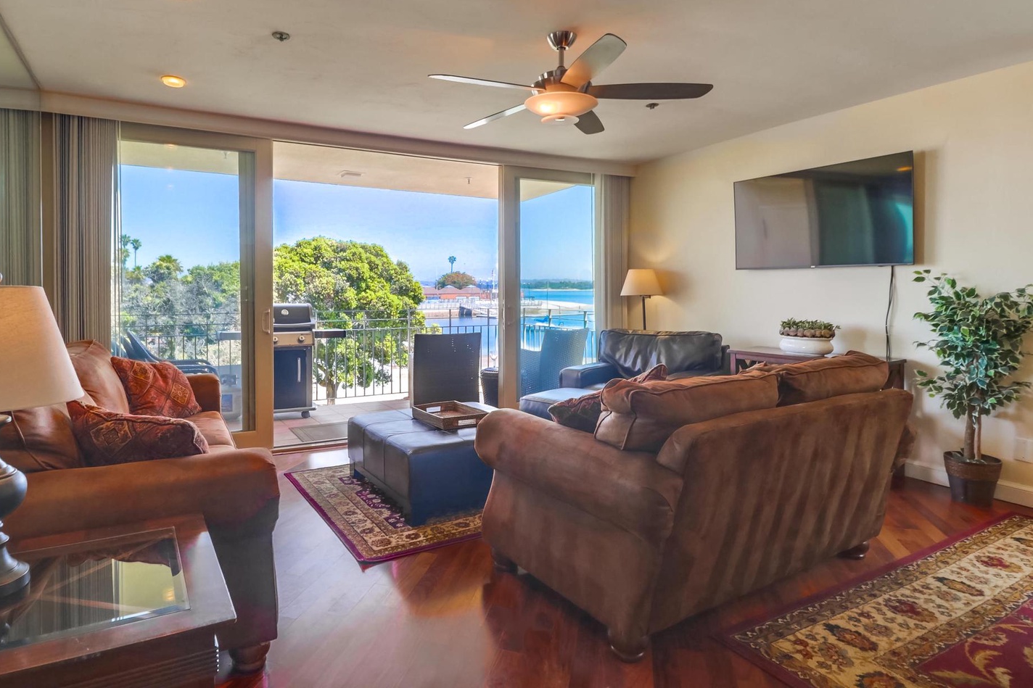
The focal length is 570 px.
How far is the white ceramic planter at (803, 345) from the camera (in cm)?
379.7
